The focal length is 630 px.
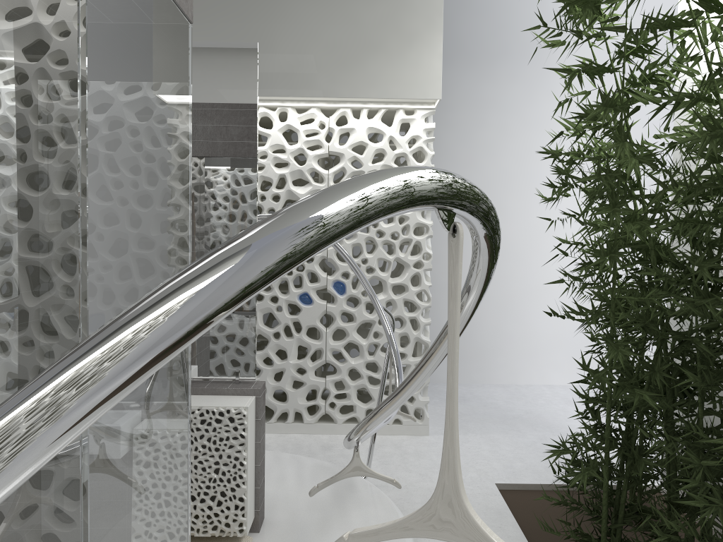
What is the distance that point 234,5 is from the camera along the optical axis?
5436 mm

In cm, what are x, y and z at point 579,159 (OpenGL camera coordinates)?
(133, 68, -383)

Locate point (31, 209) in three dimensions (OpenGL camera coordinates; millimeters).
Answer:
(-669, 124, -1268)

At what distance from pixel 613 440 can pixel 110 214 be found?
9.18ft

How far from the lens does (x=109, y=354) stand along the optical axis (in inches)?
20.0

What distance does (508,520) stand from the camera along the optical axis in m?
4.20

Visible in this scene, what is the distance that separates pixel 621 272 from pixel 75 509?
803 centimetres

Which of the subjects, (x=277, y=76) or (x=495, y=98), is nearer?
(x=277, y=76)

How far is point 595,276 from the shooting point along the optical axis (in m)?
8.24

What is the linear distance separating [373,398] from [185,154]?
4414mm

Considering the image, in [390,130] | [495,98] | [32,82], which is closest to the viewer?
[32,82]

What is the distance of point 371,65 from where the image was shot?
5464mm

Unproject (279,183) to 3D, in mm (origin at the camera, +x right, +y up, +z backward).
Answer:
(-917, 980, -7037)

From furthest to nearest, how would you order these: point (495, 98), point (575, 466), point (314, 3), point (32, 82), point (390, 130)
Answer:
point (495, 98)
point (390, 130)
point (314, 3)
point (575, 466)
point (32, 82)

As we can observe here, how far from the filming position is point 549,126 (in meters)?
8.15

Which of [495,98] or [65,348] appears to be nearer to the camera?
[65,348]

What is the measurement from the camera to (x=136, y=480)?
158 cm

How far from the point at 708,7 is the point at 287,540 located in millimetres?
3375

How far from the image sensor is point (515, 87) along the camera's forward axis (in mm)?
8123

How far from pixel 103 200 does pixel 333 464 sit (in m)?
4.26

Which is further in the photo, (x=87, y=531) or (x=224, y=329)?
(x=224, y=329)

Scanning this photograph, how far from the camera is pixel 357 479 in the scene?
449 centimetres

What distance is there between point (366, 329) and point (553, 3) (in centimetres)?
490
